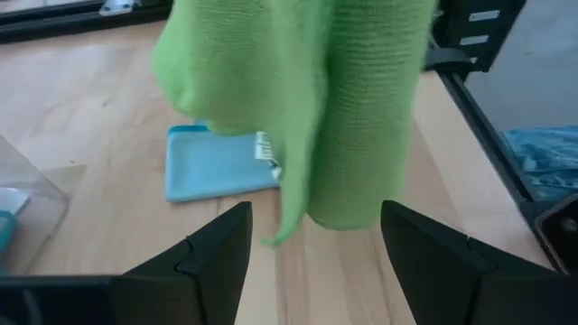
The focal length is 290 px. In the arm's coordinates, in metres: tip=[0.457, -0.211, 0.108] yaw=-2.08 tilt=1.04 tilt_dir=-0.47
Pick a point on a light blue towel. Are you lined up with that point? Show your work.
Light blue towel: pixel (215, 170)
Spot straight below the gripper: (319, 298)
Error right in the image ≈ -0.086 m
Error up in the image ≈ 0.107 m
Image right, in the arm's axes = (cos(yaw), sin(yaw)) = (cos(-2.08), sin(-2.08)) = (-0.487, -0.873)
Image up, in the arm's axes = (-sin(yaw), cos(yaw)) = (0.873, -0.487)
Move = error right × image right + error up × image up = -0.086 × (-0.487, -0.873) + 0.107 × (0.873, -0.487) = (0.135, 0.023) m
Target = tip + move = (0.457, -0.211) + (0.135, 0.023) = (0.592, -0.188) m
Length of the move = √(0.135² + 0.023²) = 0.137 m
Lined up (within 0.02 m)? 0.137 ≥ 0.02, so no
